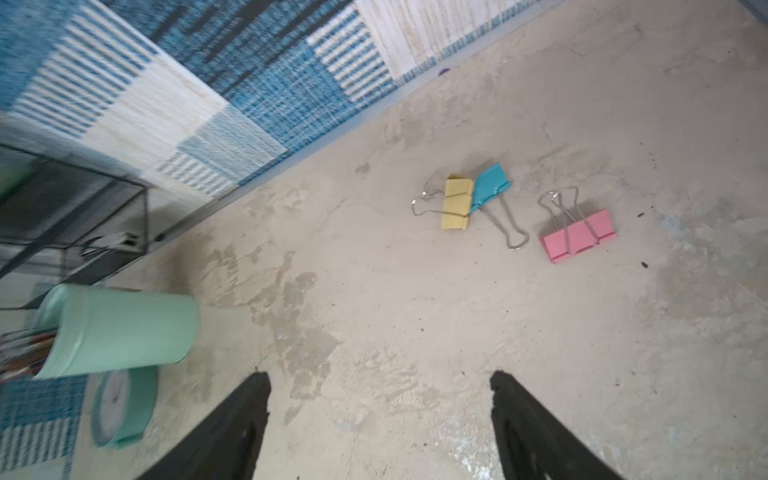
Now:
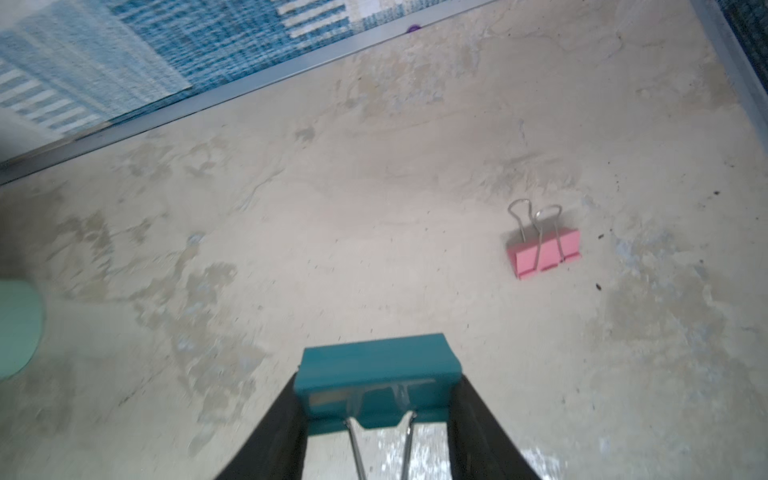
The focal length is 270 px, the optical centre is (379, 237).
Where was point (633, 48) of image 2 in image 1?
[656, 34]
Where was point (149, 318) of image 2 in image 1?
[259, 317]
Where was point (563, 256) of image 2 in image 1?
[597, 237]
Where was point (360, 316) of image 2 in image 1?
[410, 307]
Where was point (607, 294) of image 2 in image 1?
[656, 271]
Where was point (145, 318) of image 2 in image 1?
[256, 317]
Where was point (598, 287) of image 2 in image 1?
[644, 265]
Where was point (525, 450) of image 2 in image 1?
[579, 436]
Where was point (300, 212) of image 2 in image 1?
[360, 227]
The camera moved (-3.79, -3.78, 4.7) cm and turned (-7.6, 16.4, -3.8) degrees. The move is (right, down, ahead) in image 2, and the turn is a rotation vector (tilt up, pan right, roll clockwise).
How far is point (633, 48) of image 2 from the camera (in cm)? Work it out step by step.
Same point in image 1: (656, 34)
Lens distortion: small, but non-square pixels can throw off triangulation
Depth ≈ 24.5 cm
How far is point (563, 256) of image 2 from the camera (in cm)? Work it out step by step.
Same point in image 1: (597, 237)
Lens distortion: small
Corrected for the turn = (597, 237) rotated by (7.6, -16.4, 3.8) degrees = (492, 214)
Disparity in x = 492 − 563 = -71 px
Pixels from centre = 492 − 379 = 113 px
Depth = (focal length × move right − pixels from centre × move ahead) ÷ disparity = (270 × (-3.79) − 113 × 4.7) ÷ (-71) = (-1023.3 − 531.1) ÷ (-71) = -1554.4 ÷ (-71) = 21.9 cm
